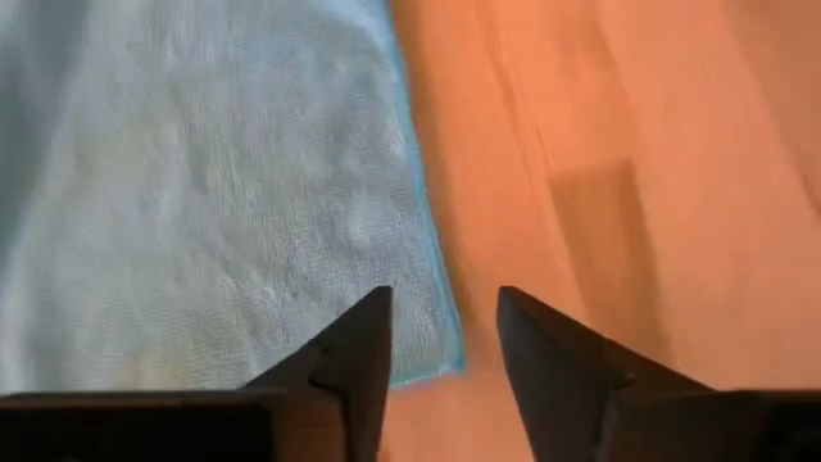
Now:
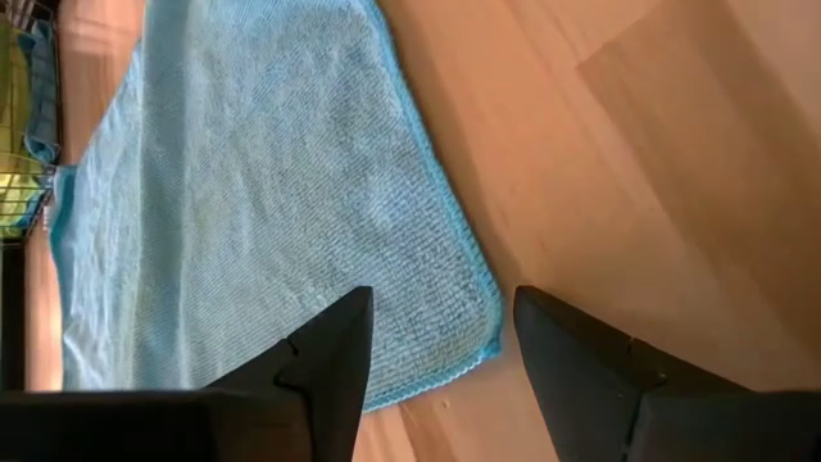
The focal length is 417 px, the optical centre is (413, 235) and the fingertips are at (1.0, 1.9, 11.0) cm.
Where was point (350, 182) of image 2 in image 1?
[332, 192]
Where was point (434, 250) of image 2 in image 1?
[406, 276]
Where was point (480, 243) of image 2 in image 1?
[451, 282]
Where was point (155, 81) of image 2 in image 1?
out of view
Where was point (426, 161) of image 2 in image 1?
[419, 202]
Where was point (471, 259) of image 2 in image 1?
[441, 292]
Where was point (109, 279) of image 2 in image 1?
out of view
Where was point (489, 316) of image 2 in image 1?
[450, 340]
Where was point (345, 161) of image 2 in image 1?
[330, 170]
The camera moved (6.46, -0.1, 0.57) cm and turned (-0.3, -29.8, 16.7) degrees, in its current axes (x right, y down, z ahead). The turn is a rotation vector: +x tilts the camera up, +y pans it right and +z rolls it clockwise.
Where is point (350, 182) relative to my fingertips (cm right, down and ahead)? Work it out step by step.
Same point in image 1: (332, 192)
Lens distortion: small
With the camera's turn undone = (332, 192) rotated by (0.3, 29.8, -16.7) degrees = (542, 182)
Disparity in x = 542 - 350 = 192 px
Pixels from centre = 542 - 413 = 129 px
Depth = (focal length * move right - pixels from centre * move ahead) / disparity = (417 * 6.46 - 129 * 0.57) / 192 = (2693.82 - 73.53) / 192 = 2620.29 / 192 = 13.6 cm
Right of the camera = (x - centre x) * depth / focal length = (350 - 413) * 13.6 / 417 = -2.1 cm
Down from the camera = (y - centre y) * depth / focal length = (182 - 235) * 13.6 / 417 = -1.7 cm
Offset = (right, down, depth) - fingertips = (-2.1, -1.7, 13.6) - (1.0, 1.9, 11.0) = (-3.1, -3.6, 2.6) cm
Between the fingers? no
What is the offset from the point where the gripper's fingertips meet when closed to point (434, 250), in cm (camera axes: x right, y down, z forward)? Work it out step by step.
Same point in image 1: (406, 276)
Lens distortion: small
With the camera's turn undone = (406, 276) rotated by (0.3, 29.8, -16.7) degrees = (654, 245)
Disparity in x = 654 - 434 = 220 px
Pixels from centre = 654 - 413 = 241 px
Depth = (focal length * move right - pixels from centre * move ahead) / disparity = (417 * 6.46 - 241 * 0.57) / 220 = (2693.82 - 137.37) / 220 = 2556.45 / 220 = 11.6 cm
Right of the camera = (x - centre x) * depth / focal length = (434 - 413) * 11.6 / 417 = 0.6 cm
Down from the camera = (y - centre y) * depth / focal length = (250 - 235) * 11.6 / 417 = 0.4 cm
Offset = (right, down, depth) - fingertips = (0.6, 0.4, 11.6) - (1.0, 1.9, 11.0) = (-0.4, -1.5, 0.6) cm
Between the fingers? maybe
